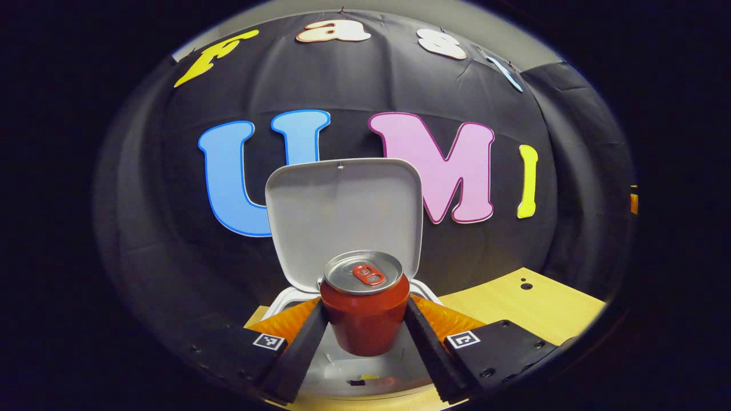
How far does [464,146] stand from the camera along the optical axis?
391mm

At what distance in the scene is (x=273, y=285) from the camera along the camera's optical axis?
0.435 meters

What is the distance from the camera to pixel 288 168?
193 mm

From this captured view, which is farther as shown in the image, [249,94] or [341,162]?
[249,94]

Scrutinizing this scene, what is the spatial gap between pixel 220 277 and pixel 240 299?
113mm

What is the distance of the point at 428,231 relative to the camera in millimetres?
447

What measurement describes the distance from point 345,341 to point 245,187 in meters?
0.395

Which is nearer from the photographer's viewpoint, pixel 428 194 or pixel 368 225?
pixel 368 225

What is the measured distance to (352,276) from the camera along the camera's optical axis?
105 millimetres

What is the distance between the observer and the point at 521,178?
439 mm

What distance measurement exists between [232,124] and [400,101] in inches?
16.12

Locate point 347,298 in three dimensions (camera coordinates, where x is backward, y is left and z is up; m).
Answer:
(-0.095, 0.011, -0.058)

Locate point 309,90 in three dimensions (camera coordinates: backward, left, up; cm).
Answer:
(-32.5, 13.4, 32.0)

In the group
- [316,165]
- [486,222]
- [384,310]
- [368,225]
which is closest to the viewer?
[384,310]

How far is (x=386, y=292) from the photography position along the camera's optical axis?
98 millimetres

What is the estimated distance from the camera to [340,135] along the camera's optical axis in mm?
365

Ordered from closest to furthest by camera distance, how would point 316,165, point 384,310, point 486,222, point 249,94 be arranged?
point 384,310 → point 316,165 → point 249,94 → point 486,222

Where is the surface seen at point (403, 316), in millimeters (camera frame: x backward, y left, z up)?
(-111, -27, -88)

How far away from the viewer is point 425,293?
0.220m

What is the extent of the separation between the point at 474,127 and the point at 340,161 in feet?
1.364

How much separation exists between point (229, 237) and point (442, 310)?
488mm

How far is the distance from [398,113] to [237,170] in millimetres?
395
